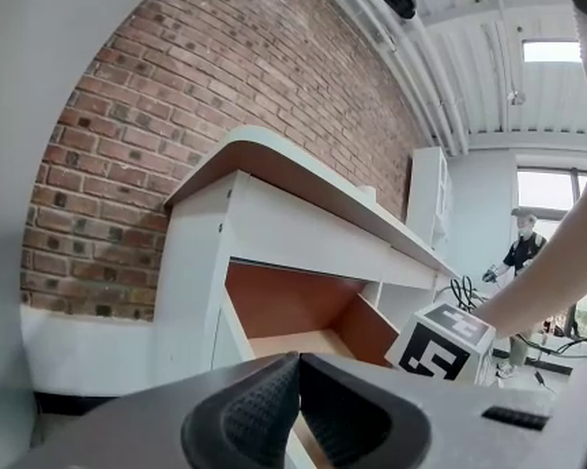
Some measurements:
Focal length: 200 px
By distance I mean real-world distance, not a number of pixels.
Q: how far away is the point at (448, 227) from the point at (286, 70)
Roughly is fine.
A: 90 in
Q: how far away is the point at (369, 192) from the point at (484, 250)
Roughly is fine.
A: 86 in
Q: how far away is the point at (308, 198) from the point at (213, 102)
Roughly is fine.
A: 27 in
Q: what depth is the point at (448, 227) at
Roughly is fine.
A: 81 in
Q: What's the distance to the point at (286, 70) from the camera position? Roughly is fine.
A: 33 in
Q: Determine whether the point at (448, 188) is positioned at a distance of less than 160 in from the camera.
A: yes
